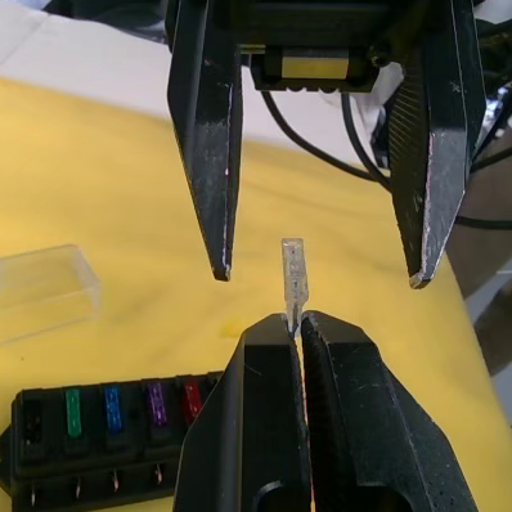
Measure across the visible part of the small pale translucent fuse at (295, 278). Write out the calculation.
Actual size: about 1.8 cm
Opposite edges: (293, 238), (298, 333)
Size in pixels = sqrt((298 - 293)^2 + (333 - 238)^2) = 95 px
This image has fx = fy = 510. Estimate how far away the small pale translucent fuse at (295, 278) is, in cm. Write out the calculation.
Distance = focal length * actual size / size in pixels = 510 * 1.8 / 95 = 9.7 cm
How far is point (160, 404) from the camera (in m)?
0.21
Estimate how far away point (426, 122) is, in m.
0.11
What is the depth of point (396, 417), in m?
0.07
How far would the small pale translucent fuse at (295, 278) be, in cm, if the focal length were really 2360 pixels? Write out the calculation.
Distance = focal length * actual size / size in pixels = 2360 * 1.8 / 95 = 44.7 cm
